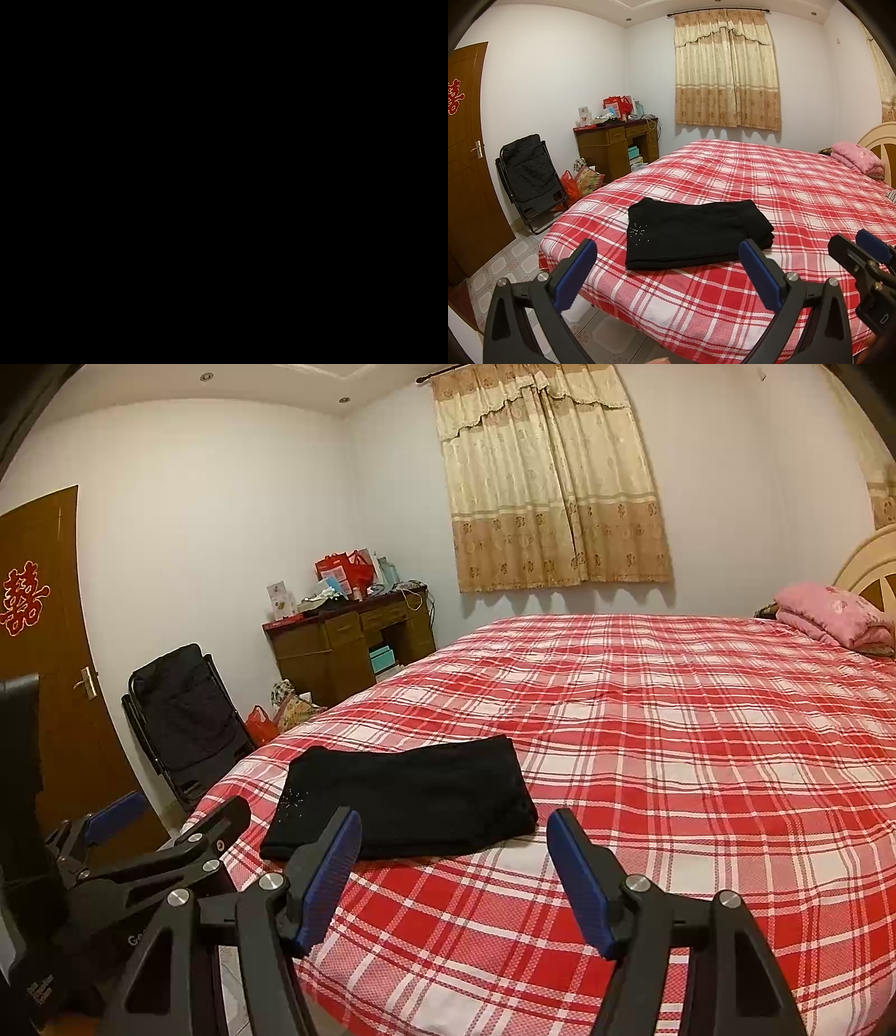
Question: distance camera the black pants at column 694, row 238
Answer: About 28.1cm.

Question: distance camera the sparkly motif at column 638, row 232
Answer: About 29.6cm.

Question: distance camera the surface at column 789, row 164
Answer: About 71.8cm.

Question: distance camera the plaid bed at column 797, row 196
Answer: About 41.7cm.

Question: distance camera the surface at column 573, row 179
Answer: About 159.2cm.

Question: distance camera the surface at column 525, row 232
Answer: About 115.1cm.

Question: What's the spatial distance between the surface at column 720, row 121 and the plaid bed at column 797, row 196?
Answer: About 177.0cm.

